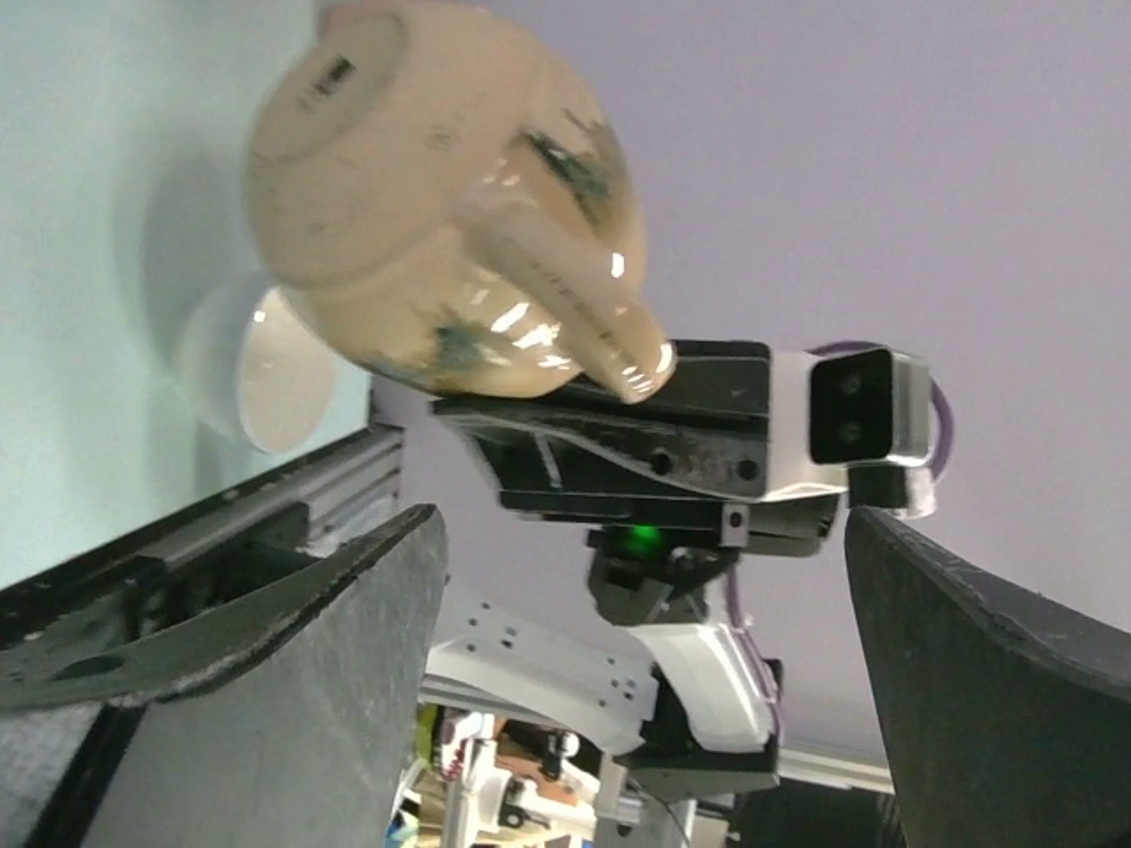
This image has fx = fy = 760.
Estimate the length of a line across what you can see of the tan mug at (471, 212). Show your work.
Actual span ≈ 9.3 cm
Edge pixels: (265, 263), (626, 175)
Span in the image = √((626 - 265)² + (263 - 175)²) = 372 px
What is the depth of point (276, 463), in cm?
61.6
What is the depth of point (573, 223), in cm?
18.6
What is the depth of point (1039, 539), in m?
0.812
